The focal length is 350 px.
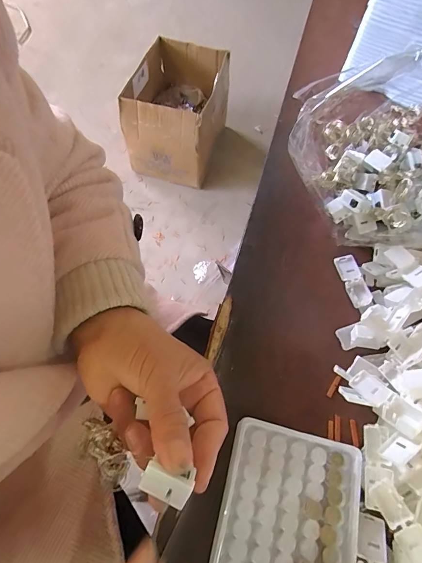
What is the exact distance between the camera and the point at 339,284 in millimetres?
349

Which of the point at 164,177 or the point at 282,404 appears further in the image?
the point at 164,177

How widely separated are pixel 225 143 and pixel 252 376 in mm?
1468

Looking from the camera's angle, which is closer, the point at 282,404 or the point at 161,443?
the point at 161,443

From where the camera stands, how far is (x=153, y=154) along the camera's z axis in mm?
1201

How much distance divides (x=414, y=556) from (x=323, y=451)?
78 mm

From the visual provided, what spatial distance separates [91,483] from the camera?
0.328 m

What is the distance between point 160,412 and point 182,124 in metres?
1.037

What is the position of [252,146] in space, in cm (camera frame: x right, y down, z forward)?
(18.1, -58.1, 145.7)

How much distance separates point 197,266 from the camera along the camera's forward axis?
1163mm

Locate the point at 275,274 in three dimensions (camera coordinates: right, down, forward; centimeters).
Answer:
(6.9, -0.8, 36.0)

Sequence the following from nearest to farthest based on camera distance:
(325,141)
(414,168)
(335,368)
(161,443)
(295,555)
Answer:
(161,443), (295,555), (335,368), (414,168), (325,141)

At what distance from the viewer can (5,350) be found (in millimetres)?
218

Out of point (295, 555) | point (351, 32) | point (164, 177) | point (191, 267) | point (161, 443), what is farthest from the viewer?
point (164, 177)

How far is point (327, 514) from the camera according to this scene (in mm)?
251

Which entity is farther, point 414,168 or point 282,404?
point 414,168

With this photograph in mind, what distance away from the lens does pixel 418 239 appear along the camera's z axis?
0.337 m

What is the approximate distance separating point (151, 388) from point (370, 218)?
0.869 ft

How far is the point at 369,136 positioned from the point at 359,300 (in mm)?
197

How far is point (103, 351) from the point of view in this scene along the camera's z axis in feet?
0.746

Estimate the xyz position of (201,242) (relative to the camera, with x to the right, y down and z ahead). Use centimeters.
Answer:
(-3.2, -13.9, 120.6)

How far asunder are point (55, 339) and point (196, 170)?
101.9 centimetres

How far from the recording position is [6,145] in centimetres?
19.7
